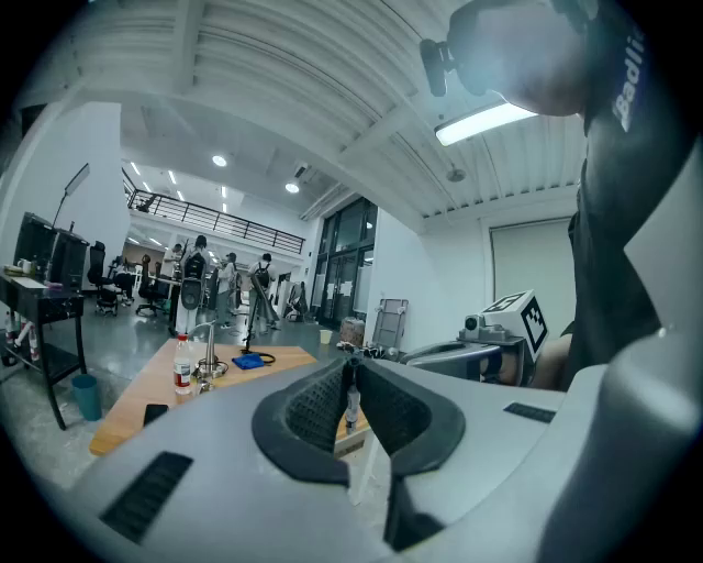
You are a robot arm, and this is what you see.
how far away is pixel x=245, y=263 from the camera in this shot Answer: Roughly 537.4cm.
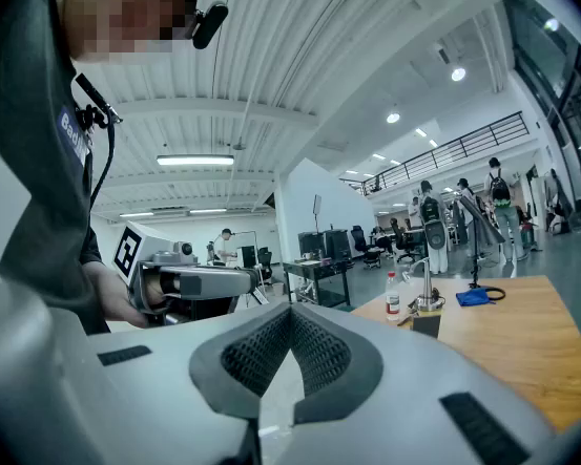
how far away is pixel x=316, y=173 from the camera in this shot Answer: Roughly 397.6cm.
